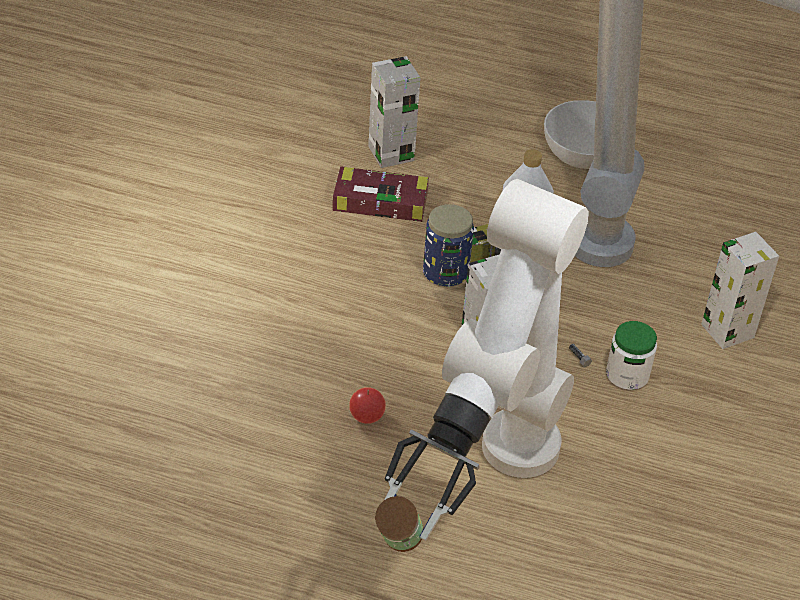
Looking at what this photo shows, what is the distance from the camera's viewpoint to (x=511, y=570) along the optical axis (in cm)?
239.7

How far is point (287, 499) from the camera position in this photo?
97.35 inches

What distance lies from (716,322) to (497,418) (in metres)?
0.468

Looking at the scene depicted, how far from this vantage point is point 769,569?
7.948 ft

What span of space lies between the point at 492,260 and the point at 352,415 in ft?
1.184

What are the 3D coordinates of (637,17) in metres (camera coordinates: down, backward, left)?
(-0.468, -2.555, -0.393)

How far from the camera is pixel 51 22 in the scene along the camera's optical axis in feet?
11.030

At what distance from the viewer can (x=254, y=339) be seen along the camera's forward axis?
2.719 meters

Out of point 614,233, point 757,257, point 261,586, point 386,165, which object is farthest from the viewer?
point 386,165

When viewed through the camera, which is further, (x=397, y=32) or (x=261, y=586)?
(x=397, y=32)

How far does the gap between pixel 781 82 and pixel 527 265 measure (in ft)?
4.743

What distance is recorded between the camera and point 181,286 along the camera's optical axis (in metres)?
2.804

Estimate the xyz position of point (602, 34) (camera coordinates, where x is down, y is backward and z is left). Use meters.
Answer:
(-0.445, -2.588, -0.339)

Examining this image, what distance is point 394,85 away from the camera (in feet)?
9.620

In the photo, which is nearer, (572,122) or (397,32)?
(572,122)

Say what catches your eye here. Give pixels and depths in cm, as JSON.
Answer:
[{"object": "jar", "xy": [448, 245], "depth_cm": 275.8}]

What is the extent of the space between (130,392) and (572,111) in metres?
1.108

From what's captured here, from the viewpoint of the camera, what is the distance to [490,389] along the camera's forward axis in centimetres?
217.2
